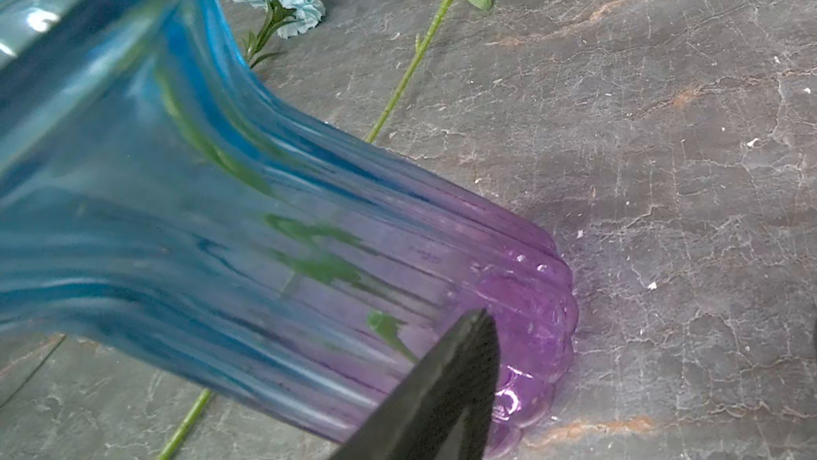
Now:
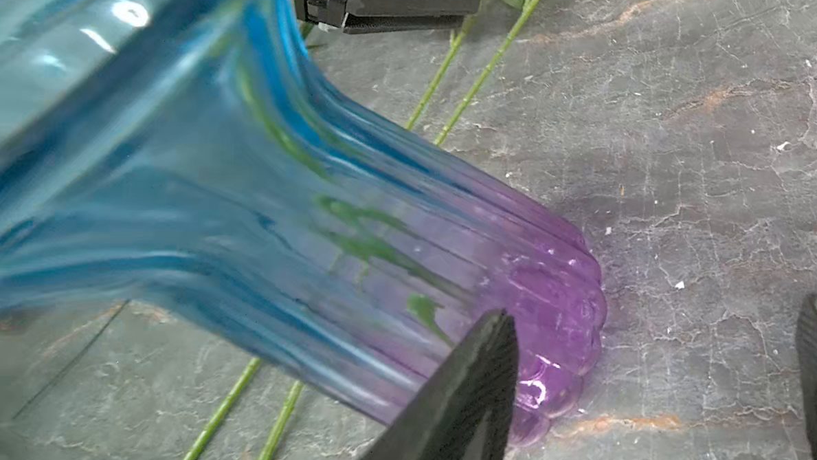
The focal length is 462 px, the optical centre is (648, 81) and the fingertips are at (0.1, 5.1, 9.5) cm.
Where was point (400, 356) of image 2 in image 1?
[361, 376]
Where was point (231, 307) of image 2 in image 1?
[165, 334]
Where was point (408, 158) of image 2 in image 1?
[362, 169]
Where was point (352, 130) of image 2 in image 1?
[296, 142]
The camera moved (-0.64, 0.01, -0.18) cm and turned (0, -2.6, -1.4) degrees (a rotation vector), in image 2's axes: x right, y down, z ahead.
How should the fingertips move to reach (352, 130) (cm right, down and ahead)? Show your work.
Same point in image 1: (296, 142)
Lens distortion: small
Corrected for the turn = (296, 142) rotated by (0, 2.6, 1.4) degrees = (327, 132)
Shift in x = 327 - 352 = -25 px
Pixels from centre = 327 - 648 = -321 px
Depth = (focal length * move right - pixels from centre * move ahead) / shift = (462 * (-0.64) - (-321) * (-0.18)) / (-25) = (-295.68 - 57.78) / (-25) = -353.46 / (-25) = 14.1 cm
Right of the camera = (x - centre x) * depth / focal length = (352 - 648) * 14.1 / 462 = -9.0 cm
Down from the camera = (y - centre y) * depth / focal length = (130 - 81) * 14.1 / 462 = 1.5 cm
Offset = (right, down, depth) - fingertips = (-9.0, 1.5, 14.1) - (0.1, 5.1, 9.5) = (-9.1, -3.6, 4.6) cm
Would the fingertips close on that exact spot? no
